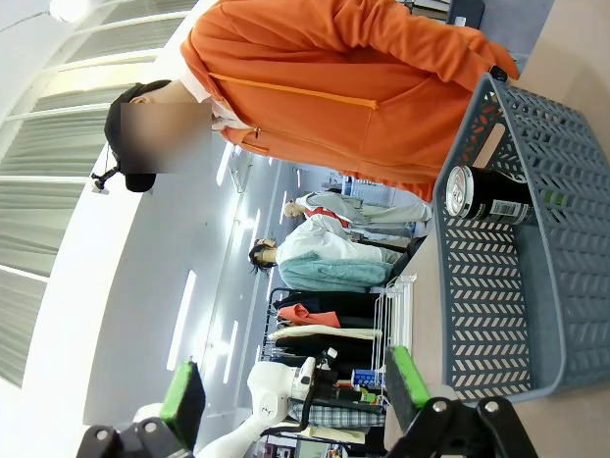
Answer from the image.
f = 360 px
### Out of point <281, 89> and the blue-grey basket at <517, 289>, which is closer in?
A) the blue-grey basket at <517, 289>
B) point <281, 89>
A)

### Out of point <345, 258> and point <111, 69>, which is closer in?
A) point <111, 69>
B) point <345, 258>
B)

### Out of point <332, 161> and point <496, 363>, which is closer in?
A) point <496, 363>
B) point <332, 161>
A)

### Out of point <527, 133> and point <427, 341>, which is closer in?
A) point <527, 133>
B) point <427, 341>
A)

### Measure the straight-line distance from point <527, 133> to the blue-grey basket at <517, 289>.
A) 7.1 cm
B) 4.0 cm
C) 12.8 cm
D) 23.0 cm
D)

